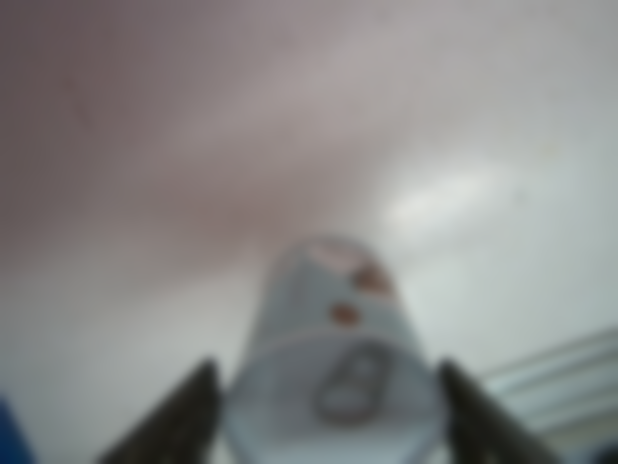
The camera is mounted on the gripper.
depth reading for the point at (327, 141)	114 mm
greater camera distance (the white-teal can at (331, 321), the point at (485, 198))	the point at (485, 198)
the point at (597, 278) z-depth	131 mm
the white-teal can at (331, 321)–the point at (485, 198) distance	96 mm
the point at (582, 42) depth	95 mm
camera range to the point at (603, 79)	99 mm
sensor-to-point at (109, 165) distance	122 mm
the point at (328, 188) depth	121 mm
